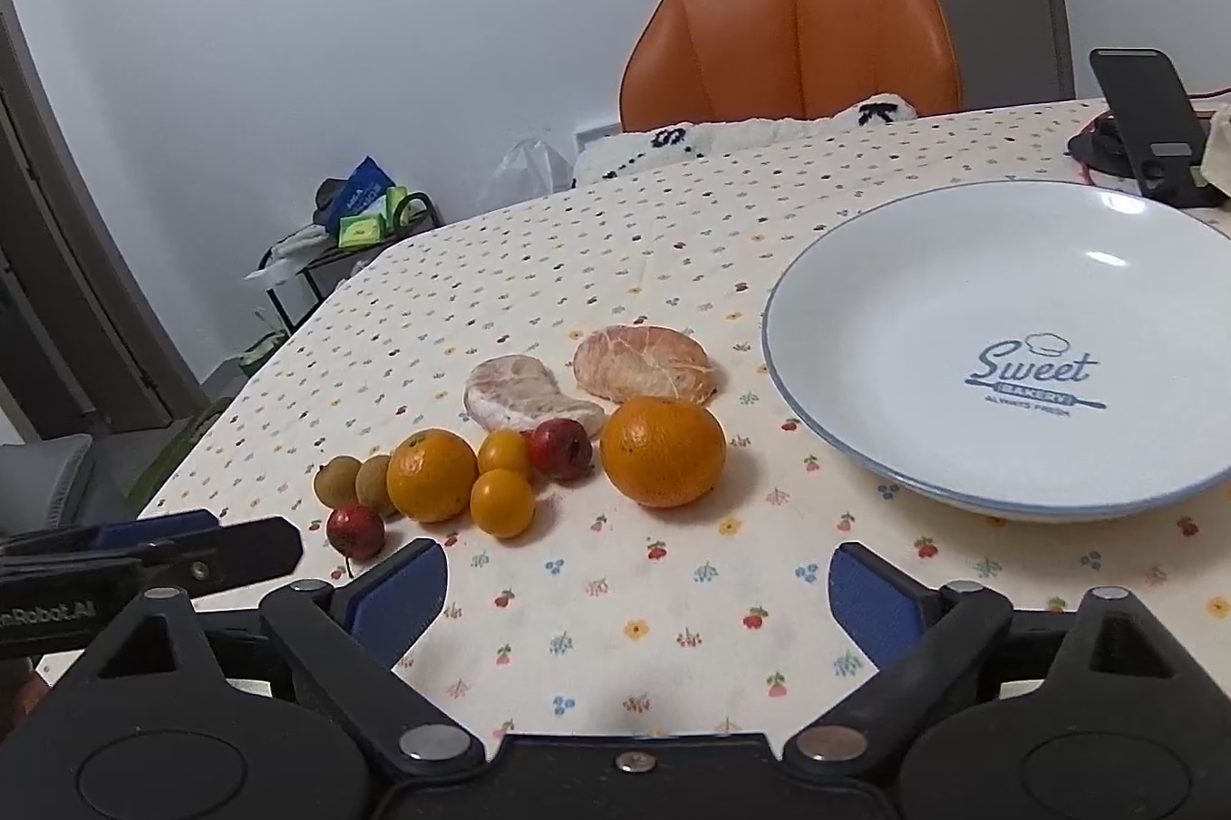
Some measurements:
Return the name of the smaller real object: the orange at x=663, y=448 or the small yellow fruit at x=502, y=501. the small yellow fruit
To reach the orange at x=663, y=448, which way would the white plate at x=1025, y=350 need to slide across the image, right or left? left
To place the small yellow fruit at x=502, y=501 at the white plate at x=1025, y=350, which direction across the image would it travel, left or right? right
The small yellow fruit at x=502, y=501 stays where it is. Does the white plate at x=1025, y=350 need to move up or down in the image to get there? down
